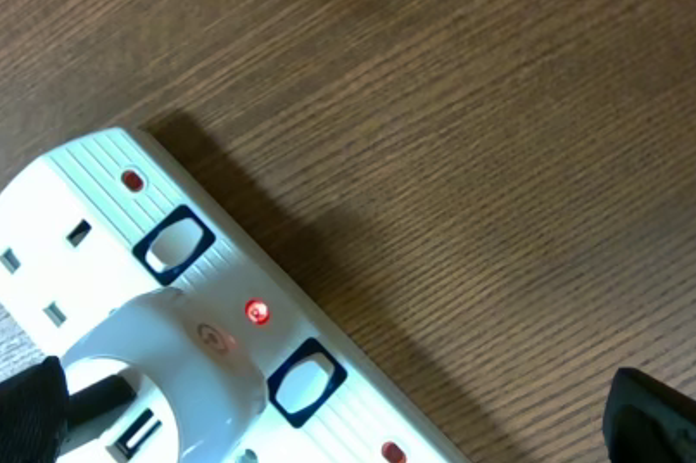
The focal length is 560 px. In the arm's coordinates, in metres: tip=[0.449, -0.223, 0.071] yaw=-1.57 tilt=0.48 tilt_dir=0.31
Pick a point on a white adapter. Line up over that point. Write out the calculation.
White adapter: at (163, 380)
Spot straight below the gripper: (377, 309)
Offset right in the picture ≈ -0.041 m
Offset up in the picture ≈ -0.006 m
Picture right, in the arm's axes = (cos(yaw), sin(yaw)) = (cos(-1.57), sin(-1.57)) = (0.001, -1.000)
Picture up, in the arm's axes = (-sin(yaw), cos(yaw)) = (1.000, 0.001)
Move = offset right * picture right + offset up * picture up = -0.041 * (0.001, -1.000) + (-0.006) * (1.000, 0.001) = (-0.006, 0.041) m
Goal = tip + move = (0.449, -0.223) + (-0.006, 0.041) = (0.443, -0.182) m
Length of the move = sqrt((-0.006)^2 + 0.041^2) = 0.041 m
Lined up before the move (within 0.02 m)? 0.041 >= 0.02, so no
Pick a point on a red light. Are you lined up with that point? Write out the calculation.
Red light: at (256, 311)
Spot straight below the gripper: (377, 309)
Offset right in the picture ≈ -0.032 m
Offset up in the picture ≈ 0.002 m
Picture right, in the arm's axes = (cos(yaw), sin(yaw)) = (cos(-1.57), sin(-1.57)) = (0.001, -1.000)
Picture up, in the arm's axes = (-sin(yaw), cos(yaw)) = (1.000, 0.001)
Move = offset right * picture right + offset up * picture up = -0.032 * (0.001, -1.000) + 0.002 * (1.000, 0.001) = (0.002, 0.032) m
Goal = tip + move = (0.449, -0.223) + (0.002, 0.032) = (0.451, -0.191) m
Length of the move = sqrt(0.002^2 + 0.032^2) = 0.032 m
Lined up (within 0.02 m)? 0.032 >= 0.02, so no
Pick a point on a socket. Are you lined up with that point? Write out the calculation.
Socket: at (83, 216)
Spot straight below the gripper: (377, 309)
Offset right in the picture ≈ -0.084 m
Offset up in the picture ≈ 0.028 m
Picture right, in the arm's axes = (cos(yaw), sin(yaw)) = (cos(-1.57), sin(-1.57)) = (0.001, -1.000)
Picture up, in the arm's axes = (-sin(yaw), cos(yaw)) = (1.000, 0.001)
Move = offset right * picture right + offset up * picture up = -0.084 * (0.001, -1.000) + 0.028 * (1.000, 0.001) = (0.028, 0.084) m
Goal = tip + move = (0.449, -0.223) + (0.028, 0.084) = (0.477, -0.139) m
Length of the move = sqrt(0.028^2 + 0.084^2) = 0.089 m
Lined up (within 0.02 m)? 0.089 >= 0.02, so no
